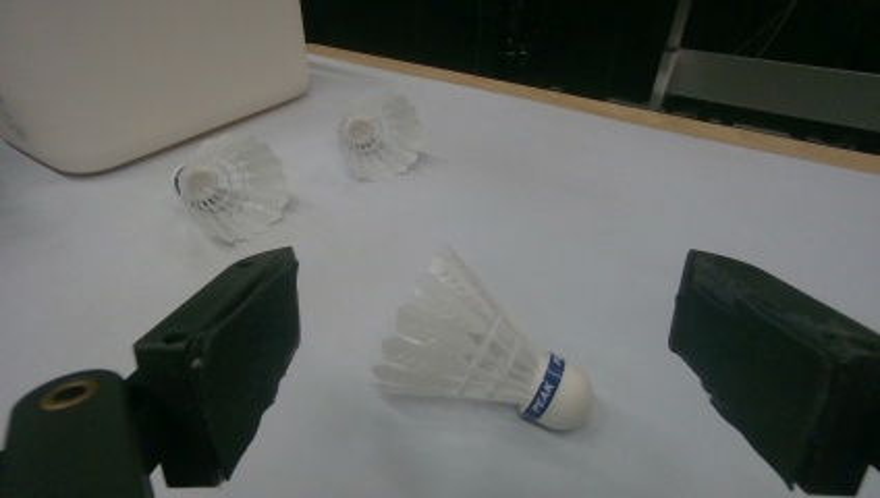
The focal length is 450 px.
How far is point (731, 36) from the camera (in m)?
1.51
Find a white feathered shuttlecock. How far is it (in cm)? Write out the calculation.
Position in the image: (231, 181)
Edge pixels: (207, 142), (261, 231)
Span in pixels = sqrt((261 - 207)**2 + (231 - 142)**2) = 104 px
Physical span ~ 6.2 cm
Depth = focal length * physical span / span in pixels = 450 * 6.2 / 104 = 26.8 cm
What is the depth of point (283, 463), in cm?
16.6
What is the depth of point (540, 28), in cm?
174.4
